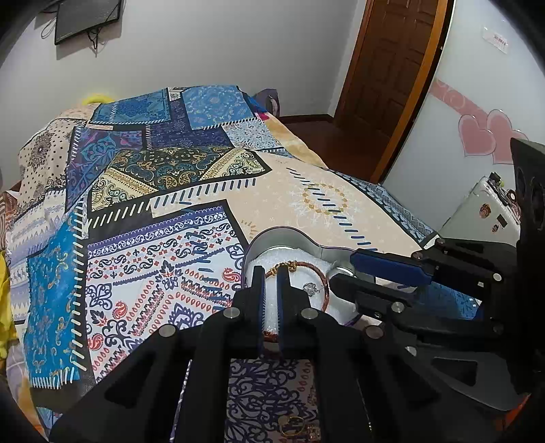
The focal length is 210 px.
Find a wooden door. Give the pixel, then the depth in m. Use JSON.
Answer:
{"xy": [388, 85], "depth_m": 1.264}

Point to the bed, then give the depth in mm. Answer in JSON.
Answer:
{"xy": [170, 238], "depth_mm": 188}

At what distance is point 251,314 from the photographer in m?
0.08

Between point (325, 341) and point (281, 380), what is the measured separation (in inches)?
3.59

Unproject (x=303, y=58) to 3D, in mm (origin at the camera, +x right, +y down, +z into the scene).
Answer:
(249, -1313, 1323)

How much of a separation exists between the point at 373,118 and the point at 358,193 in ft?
5.62

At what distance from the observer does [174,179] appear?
0.748 feet

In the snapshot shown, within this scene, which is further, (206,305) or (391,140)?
(391,140)

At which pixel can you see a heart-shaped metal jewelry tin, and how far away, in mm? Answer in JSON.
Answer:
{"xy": [282, 234], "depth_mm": 171}

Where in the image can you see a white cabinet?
[483,211]

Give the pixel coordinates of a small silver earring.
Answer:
(311,288)

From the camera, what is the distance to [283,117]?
5.688 feet

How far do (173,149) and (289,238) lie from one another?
0.714 ft

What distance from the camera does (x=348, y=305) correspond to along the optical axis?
13.5 centimetres

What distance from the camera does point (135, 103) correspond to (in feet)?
1.64

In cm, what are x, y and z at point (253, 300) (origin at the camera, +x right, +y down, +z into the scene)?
(-0.9, 3.6, 9.0)

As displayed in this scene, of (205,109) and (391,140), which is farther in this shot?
(391,140)

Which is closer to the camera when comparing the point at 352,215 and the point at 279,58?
the point at 352,215

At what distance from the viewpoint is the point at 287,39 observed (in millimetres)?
1123

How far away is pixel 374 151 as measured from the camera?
5.428 ft

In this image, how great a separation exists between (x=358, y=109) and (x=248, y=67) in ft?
3.49

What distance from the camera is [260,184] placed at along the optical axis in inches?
10.05
